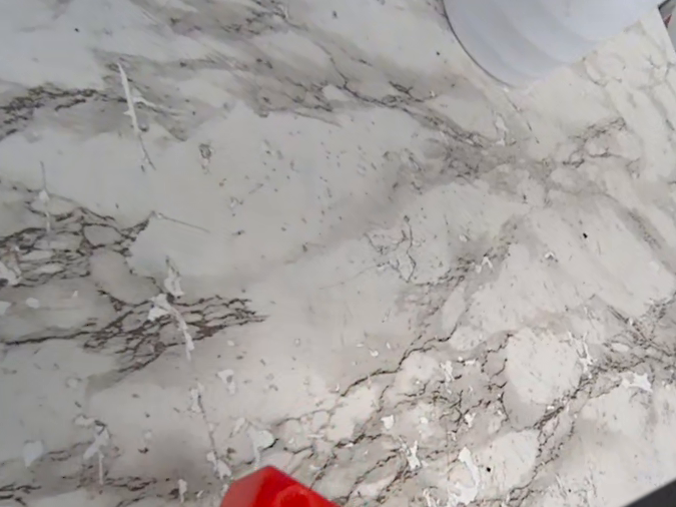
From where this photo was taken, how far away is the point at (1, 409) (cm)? 23.8
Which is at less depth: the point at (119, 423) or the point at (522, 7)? point at (119, 423)
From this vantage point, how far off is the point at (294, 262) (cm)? 32.0
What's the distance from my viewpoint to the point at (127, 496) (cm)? 24.3
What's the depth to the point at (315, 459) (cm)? 28.3
